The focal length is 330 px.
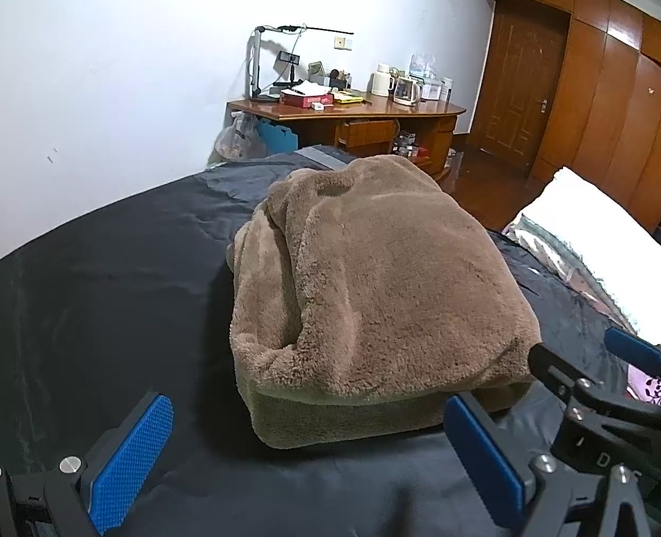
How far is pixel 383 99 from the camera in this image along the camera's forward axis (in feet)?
6.218

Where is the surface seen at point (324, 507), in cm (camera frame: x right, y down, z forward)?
(-0.1, 15.3, 17.2)

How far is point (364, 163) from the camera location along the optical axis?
0.344 metres

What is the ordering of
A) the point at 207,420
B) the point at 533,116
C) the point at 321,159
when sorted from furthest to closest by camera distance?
the point at 533,116
the point at 321,159
the point at 207,420

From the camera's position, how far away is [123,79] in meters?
0.991

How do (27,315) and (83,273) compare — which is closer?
(27,315)

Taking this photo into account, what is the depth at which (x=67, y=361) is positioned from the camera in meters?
0.225

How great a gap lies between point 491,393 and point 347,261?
0.149 m

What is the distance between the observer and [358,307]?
207mm

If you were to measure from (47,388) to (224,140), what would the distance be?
1.511 m

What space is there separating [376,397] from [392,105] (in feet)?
6.425

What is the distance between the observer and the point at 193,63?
3.878 feet

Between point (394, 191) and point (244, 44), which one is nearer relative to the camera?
point (394, 191)

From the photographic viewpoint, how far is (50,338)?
0.783 ft

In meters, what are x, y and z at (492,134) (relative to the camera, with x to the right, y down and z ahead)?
(1.898, -1.604, 3.297)

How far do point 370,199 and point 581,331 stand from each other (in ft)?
1.028

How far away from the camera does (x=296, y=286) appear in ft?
0.690

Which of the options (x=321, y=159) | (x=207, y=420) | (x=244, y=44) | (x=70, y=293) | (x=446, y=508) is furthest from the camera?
(x=244, y=44)

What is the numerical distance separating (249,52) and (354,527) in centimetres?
176.0

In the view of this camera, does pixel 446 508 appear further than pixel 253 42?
No

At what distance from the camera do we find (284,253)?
254mm

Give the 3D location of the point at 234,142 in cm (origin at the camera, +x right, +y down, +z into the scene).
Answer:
(-44.8, -61.5, 145.4)

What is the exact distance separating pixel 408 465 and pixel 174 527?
167 mm
